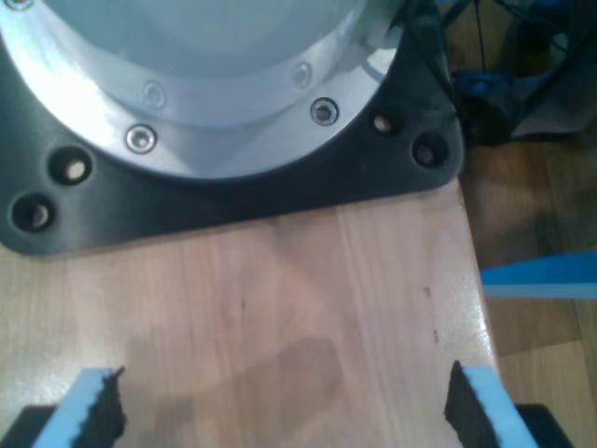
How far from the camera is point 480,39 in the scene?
3.203 feet

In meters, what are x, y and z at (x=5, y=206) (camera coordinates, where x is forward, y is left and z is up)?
(0.164, 0.084, 0.006)

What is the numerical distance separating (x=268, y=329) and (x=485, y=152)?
2.865ft

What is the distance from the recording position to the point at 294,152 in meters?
0.162

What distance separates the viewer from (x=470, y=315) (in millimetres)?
185

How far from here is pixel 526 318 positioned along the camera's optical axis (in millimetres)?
941

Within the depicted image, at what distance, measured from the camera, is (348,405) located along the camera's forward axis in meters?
0.179

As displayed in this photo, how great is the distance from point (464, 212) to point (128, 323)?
0.112 m

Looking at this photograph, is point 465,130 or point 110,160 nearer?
point 110,160

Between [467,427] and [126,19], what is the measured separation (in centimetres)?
9.6

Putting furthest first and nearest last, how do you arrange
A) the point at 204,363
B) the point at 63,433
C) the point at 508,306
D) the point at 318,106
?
the point at 508,306, the point at 204,363, the point at 318,106, the point at 63,433

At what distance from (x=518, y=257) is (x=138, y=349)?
0.895 m

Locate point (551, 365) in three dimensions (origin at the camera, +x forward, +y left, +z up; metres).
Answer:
(0.941, -0.413, -0.225)

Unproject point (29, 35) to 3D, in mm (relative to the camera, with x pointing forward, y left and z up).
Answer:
(163, 77, 55)

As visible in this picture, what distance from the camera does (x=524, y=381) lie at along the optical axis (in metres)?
0.935

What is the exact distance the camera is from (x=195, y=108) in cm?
11.8

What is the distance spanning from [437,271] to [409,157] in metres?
0.038

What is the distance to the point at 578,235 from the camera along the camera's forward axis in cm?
97.9

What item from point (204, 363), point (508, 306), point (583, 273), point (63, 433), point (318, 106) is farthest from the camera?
point (508, 306)

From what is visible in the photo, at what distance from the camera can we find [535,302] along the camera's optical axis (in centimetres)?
94.5

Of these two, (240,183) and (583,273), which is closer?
(240,183)

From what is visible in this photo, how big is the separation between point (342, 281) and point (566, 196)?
919 millimetres
